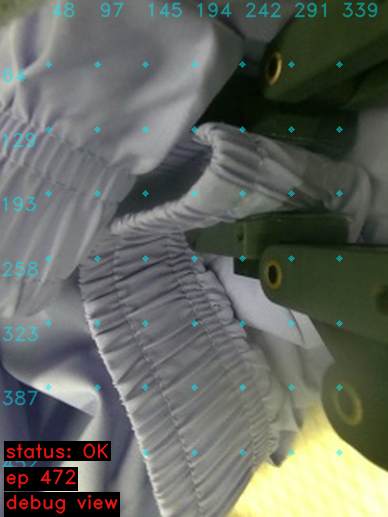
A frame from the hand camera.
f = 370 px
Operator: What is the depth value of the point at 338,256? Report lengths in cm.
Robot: 5.3 cm
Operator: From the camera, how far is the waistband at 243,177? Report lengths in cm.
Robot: 7.0 cm
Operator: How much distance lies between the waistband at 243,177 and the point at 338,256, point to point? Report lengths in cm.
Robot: 2.5 cm
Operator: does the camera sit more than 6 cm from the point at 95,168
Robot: yes
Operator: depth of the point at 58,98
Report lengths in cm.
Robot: 6.5 cm
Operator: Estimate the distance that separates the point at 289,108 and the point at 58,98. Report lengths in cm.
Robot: 4.5 cm
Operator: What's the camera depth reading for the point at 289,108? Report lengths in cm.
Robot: 7.2 cm
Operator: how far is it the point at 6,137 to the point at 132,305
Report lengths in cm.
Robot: 5.4 cm
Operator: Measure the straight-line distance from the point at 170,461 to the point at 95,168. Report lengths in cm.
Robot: 7.3 cm
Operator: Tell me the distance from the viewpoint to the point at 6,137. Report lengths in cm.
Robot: 6.9 cm
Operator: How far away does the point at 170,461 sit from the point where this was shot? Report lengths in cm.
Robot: 9.5 cm
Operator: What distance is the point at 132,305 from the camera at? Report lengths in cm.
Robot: 10.3 cm
